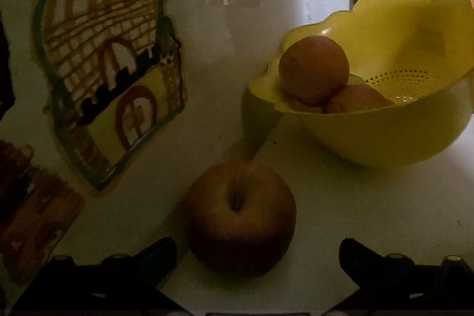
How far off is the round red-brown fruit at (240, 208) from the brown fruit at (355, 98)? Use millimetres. 130
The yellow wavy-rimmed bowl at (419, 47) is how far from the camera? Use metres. 0.22
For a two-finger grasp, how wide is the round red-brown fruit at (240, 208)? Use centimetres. 6
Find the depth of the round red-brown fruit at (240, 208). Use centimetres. 14
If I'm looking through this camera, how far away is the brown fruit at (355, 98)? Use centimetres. 20
